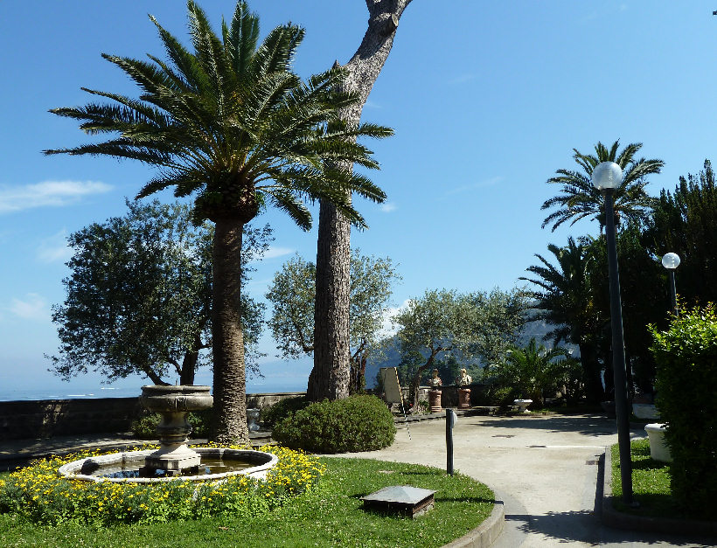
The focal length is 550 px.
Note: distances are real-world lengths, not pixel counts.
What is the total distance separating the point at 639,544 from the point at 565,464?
5.35 metres

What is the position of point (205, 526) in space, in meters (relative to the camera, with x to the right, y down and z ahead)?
(-1.62, 2.67, 5.83)

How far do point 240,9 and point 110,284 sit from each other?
397 inches

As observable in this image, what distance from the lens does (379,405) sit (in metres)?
14.0

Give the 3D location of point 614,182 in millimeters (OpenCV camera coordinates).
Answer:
(3358, -1205, 7234)

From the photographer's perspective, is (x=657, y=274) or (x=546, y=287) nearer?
(x=657, y=274)

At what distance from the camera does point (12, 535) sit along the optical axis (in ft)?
18.4

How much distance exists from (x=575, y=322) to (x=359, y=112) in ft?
55.0

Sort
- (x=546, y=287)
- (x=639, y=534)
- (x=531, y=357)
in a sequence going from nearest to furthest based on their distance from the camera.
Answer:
(x=639, y=534)
(x=531, y=357)
(x=546, y=287)

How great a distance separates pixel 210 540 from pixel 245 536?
13.4 inches

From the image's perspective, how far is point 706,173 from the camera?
20172 millimetres

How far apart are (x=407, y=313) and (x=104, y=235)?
17820 millimetres

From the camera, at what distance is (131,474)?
8.57 meters

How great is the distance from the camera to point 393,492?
668cm

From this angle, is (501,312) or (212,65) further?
(501,312)

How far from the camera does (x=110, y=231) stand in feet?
63.2

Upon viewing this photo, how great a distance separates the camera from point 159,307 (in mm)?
19078

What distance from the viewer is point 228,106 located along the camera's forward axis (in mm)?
12078

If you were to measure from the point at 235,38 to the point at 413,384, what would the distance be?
19.2 meters

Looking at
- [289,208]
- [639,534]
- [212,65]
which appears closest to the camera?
[639,534]

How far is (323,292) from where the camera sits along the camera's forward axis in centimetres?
1581

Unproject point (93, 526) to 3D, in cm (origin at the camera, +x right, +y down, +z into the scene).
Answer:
(-282, 269, 586)

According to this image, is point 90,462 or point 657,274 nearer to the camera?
point 90,462
